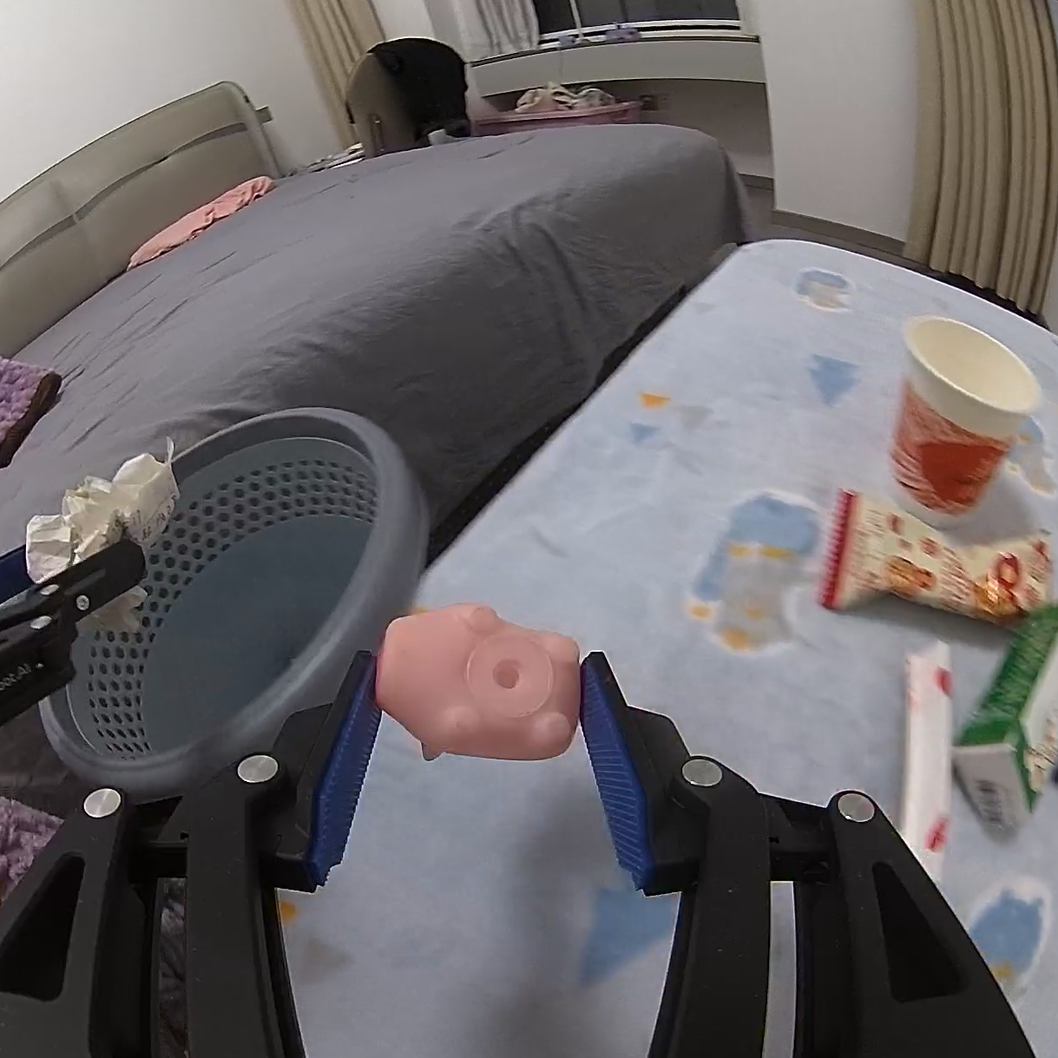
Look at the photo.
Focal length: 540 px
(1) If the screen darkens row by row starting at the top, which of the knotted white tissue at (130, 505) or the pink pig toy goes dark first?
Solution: the knotted white tissue
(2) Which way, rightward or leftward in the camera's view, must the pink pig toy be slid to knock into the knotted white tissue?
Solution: leftward
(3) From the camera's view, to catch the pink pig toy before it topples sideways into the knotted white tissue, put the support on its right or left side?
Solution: left
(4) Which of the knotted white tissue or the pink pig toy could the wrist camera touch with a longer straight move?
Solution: the knotted white tissue
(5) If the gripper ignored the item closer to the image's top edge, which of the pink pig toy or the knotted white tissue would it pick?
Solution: the pink pig toy
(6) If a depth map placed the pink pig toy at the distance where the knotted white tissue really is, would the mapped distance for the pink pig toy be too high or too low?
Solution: too high
